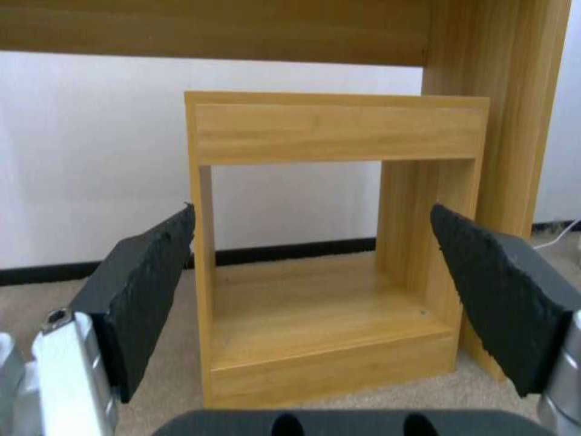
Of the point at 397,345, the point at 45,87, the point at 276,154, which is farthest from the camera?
the point at 45,87

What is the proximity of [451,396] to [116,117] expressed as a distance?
1.178m

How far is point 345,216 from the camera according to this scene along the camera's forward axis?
4.118ft

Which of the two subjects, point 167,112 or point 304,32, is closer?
point 304,32

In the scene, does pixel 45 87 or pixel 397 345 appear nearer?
pixel 397 345

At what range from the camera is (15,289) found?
1026 millimetres

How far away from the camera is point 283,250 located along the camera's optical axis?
1.224 meters

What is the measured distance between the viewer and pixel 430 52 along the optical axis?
856mm

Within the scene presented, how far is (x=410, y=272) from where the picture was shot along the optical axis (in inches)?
32.96

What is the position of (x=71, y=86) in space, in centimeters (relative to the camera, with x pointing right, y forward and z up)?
(-73.1, 96.2, 32.4)

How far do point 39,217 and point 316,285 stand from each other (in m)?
0.981

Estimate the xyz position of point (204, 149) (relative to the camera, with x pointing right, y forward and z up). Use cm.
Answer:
(-14.6, 49.3, 8.5)

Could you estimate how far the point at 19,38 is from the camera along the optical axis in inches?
25.82

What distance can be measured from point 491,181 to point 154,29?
837 mm

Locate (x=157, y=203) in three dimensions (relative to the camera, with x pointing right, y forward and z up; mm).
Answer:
(-503, 1098, 38)

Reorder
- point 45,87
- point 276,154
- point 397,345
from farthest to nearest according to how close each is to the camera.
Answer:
point 45,87
point 397,345
point 276,154

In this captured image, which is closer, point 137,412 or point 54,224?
point 137,412

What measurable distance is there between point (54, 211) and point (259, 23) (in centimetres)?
88.2

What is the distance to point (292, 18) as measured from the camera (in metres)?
0.763

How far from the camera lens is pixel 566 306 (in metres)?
0.069

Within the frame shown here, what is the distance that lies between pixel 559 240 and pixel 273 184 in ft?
4.681

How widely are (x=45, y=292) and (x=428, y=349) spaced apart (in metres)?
1.235

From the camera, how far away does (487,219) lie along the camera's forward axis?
680 mm
